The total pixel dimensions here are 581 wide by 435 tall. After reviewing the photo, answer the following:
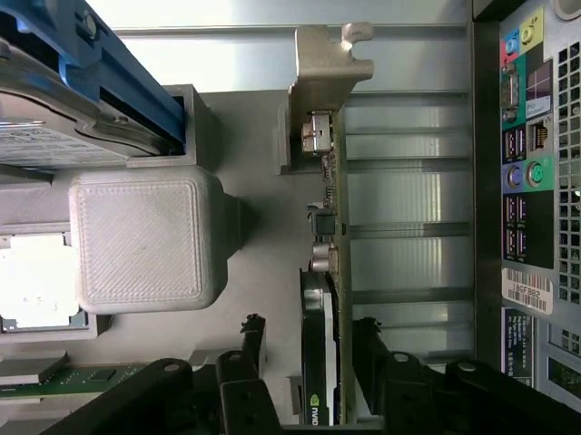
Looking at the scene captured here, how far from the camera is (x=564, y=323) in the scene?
15.9 centimetres

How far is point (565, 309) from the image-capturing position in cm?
15.9

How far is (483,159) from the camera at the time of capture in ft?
0.657

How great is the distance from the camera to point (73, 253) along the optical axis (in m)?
0.070

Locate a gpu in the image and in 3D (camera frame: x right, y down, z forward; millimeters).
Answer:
[320, 294], at (12, 29, 140)

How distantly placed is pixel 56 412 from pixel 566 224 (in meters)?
0.287

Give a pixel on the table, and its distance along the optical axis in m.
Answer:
[408, 182], 0.217 m

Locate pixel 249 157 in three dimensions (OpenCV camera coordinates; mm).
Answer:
(-24, -38, 209)

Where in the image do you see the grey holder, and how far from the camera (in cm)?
(136, 239), 6.9 cm

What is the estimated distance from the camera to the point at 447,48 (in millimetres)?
214

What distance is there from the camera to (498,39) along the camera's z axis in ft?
0.645

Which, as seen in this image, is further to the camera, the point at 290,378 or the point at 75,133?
the point at 290,378

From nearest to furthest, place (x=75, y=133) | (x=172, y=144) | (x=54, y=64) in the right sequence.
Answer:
(x=54, y=64)
(x=75, y=133)
(x=172, y=144)

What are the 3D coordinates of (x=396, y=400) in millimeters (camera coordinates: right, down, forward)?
(25, 41, 82)

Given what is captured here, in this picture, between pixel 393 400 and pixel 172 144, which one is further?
pixel 172 144

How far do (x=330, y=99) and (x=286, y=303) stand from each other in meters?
0.134

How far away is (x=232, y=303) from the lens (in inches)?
8.33

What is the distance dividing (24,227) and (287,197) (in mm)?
146

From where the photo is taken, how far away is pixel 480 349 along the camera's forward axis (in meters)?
0.205

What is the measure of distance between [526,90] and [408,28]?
0.254 ft
